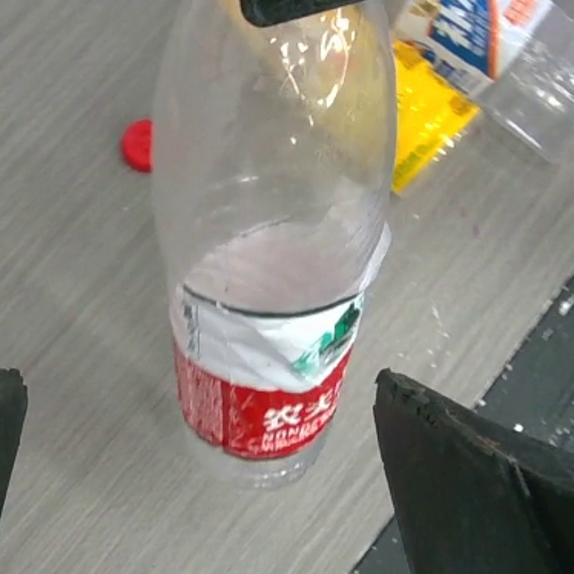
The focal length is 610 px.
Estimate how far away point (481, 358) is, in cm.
38.9
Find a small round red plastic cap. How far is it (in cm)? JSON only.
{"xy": [137, 140], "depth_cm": 37.2}
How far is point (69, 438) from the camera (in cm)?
35.6
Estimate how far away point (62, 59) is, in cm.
38.5
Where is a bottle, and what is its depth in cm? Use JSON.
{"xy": [273, 120], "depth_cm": 12.3}
